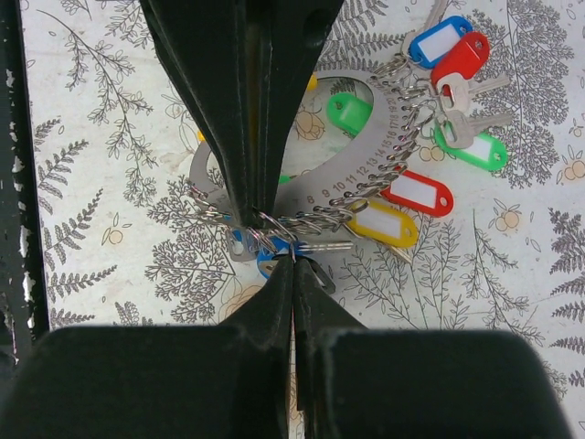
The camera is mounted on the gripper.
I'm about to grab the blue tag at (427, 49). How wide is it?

1.8 centimetres

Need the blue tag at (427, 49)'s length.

4.1 centimetres

